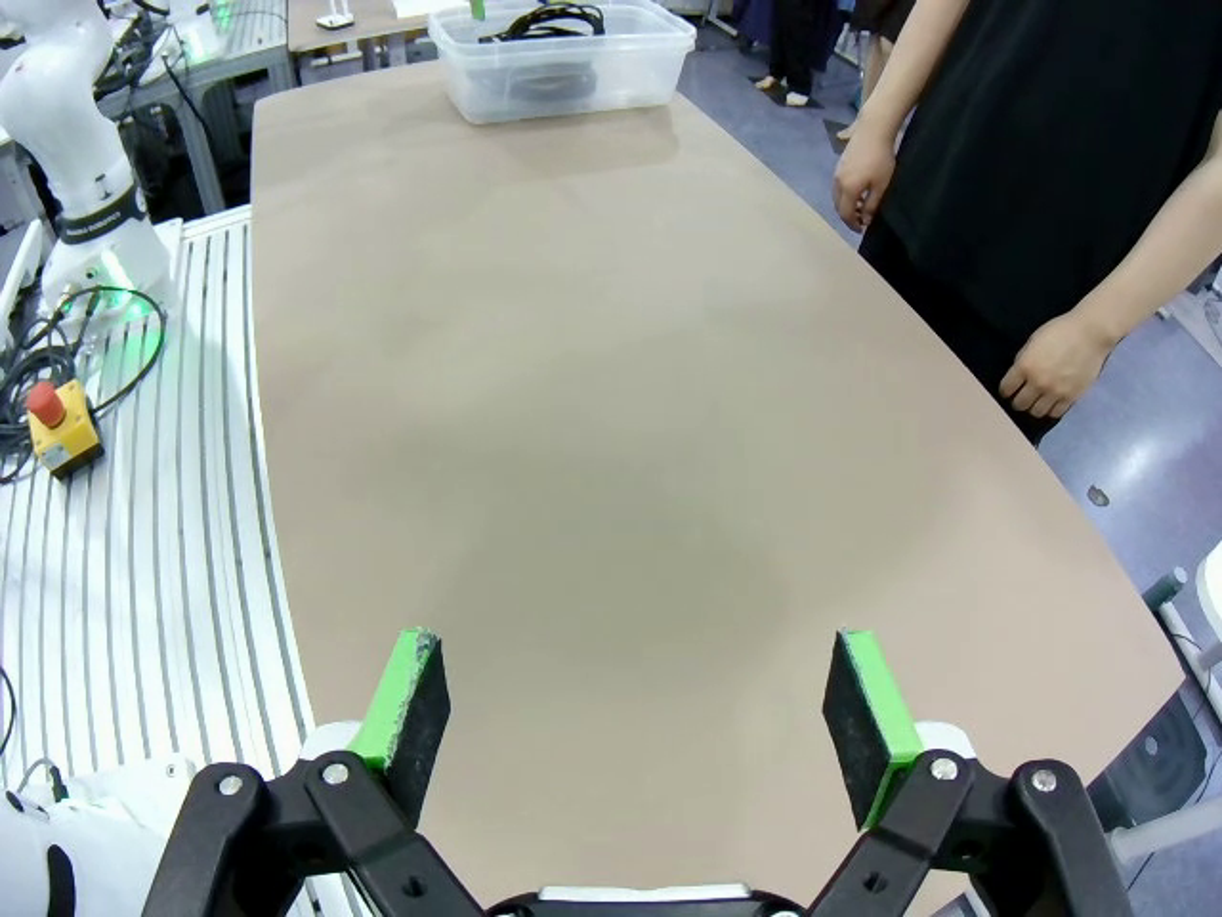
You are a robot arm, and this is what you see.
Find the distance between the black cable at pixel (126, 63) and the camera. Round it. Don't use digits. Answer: One hundred forty-one centimetres.
